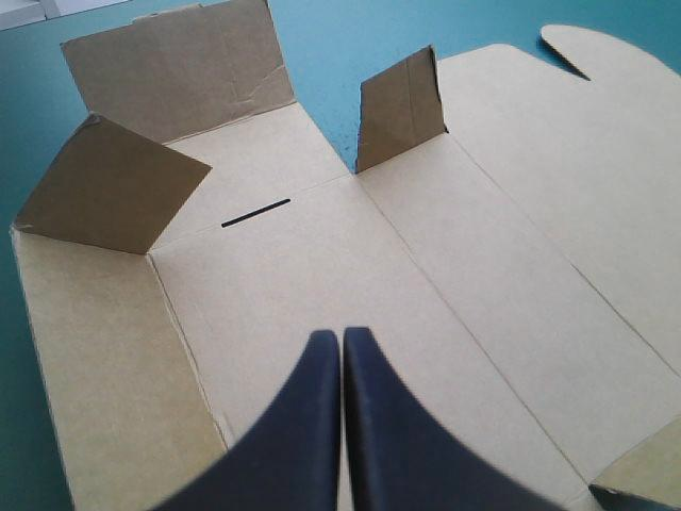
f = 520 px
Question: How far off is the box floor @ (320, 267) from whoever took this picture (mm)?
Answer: Roughly 394 millimetres.

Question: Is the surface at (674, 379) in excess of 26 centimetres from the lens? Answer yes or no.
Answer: yes

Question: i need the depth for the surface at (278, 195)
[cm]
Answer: About 43.3 centimetres.

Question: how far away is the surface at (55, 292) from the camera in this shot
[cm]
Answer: Somewhere near 30.2 centimetres.

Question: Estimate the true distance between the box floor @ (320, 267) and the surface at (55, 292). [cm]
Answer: ~17.4 centimetres

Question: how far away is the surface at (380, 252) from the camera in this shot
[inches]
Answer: 15.9 inches, roughly.

